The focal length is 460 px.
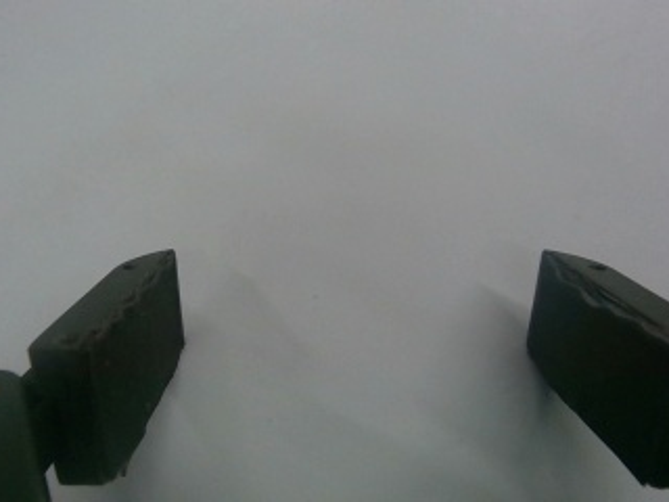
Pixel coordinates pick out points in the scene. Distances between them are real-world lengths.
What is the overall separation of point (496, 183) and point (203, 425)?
0.095 meters

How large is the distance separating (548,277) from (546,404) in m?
0.031

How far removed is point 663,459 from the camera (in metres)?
0.064

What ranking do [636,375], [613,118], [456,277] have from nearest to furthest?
[636,375] < [456,277] < [613,118]

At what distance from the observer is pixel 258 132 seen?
0.131m

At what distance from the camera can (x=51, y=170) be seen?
12.1 centimetres

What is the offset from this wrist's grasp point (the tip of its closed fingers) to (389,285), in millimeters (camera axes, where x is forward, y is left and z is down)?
(-4, -9, 2)

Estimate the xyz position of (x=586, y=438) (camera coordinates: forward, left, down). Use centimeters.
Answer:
(9.4, -5.1, 3.8)

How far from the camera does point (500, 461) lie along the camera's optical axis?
0.091 m

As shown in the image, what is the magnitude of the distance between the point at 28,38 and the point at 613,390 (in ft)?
0.617

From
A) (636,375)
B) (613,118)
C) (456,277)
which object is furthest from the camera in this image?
(613,118)

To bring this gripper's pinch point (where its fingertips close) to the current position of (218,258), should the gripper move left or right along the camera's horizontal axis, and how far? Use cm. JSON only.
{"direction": "left", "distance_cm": 3.3}

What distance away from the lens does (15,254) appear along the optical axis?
4.24 inches

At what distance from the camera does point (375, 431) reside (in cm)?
9.3

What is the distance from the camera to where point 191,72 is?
0.142 meters

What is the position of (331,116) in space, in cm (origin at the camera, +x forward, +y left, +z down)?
(13.5, 0.1, -4.0)

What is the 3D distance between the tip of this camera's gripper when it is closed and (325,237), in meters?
0.012

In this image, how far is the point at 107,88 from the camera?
137mm

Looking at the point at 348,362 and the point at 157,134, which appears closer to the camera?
the point at 348,362

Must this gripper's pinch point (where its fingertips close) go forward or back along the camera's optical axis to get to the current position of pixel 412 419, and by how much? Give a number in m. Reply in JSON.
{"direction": "back", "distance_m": 0.018}

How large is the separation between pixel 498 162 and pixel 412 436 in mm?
79

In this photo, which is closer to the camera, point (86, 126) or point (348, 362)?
point (348, 362)

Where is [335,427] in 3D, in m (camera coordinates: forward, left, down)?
(0.093, 0.000, 0.036)

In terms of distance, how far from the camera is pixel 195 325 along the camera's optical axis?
102 millimetres

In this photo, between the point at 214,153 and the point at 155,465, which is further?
the point at 214,153

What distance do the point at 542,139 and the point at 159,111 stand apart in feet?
0.371

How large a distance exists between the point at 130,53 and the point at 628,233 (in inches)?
6.16
